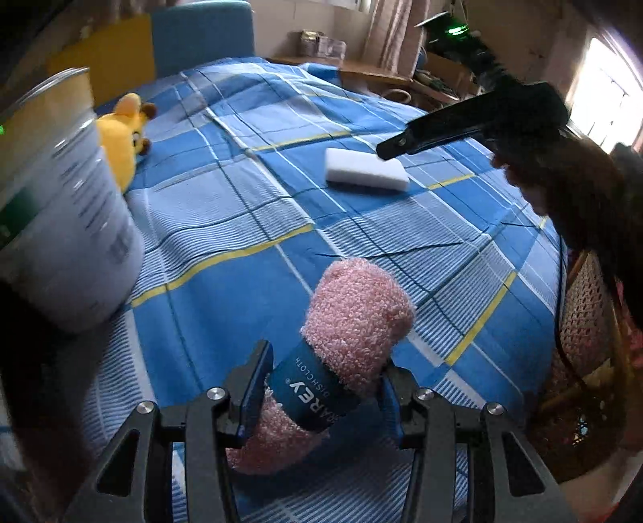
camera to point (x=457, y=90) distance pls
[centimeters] 119.0
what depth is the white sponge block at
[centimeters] 25.0
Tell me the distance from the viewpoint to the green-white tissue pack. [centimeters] Not in frame.
